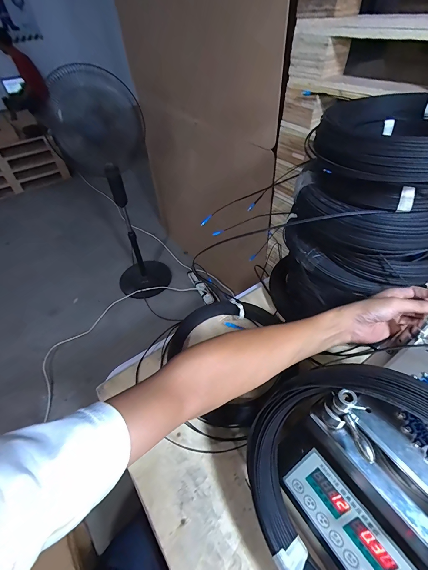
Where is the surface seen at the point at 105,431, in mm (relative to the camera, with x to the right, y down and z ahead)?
(-89, 120, 221)

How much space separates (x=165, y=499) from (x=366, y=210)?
62.0 centimetres

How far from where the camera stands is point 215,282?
183.1 cm

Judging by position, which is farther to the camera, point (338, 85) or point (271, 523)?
point (338, 85)

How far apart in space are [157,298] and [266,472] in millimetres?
1565

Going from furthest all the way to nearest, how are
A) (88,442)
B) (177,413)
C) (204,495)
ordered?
(204,495) > (177,413) > (88,442)

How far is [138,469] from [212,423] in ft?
0.526

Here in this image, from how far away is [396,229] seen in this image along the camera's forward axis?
465 mm

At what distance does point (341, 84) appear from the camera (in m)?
0.720

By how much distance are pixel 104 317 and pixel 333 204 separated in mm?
1610

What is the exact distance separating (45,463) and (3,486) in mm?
24

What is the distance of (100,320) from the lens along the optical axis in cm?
173.8

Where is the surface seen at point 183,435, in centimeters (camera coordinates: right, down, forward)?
(-6.3, 30.9, 55.3)

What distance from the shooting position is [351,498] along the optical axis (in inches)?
13.22

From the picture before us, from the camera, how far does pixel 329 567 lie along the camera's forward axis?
16.20 inches

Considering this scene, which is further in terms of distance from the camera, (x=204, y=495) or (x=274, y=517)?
(x=204, y=495)

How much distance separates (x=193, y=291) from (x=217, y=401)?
1.522m

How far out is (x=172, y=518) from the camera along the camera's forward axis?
0.464 metres

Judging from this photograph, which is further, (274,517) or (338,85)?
(338,85)

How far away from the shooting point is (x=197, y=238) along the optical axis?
2025 mm

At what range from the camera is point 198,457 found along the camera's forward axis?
0.523 meters

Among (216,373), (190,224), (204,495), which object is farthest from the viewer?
(190,224)

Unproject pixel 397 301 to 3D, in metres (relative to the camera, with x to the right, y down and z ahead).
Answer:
(0.266, 0.024, 0.391)
